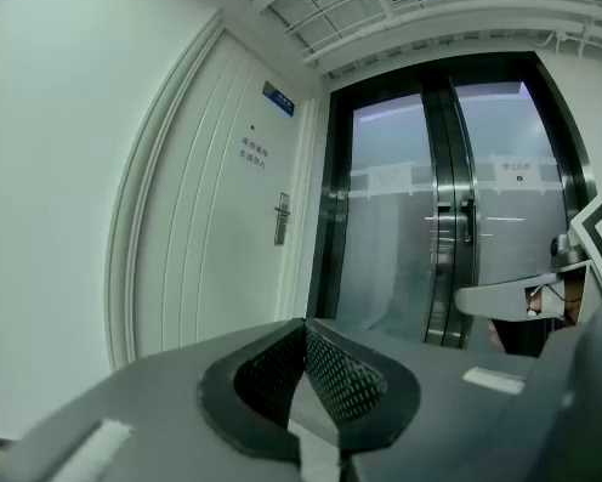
handle position in the image: (x=280, y=219)
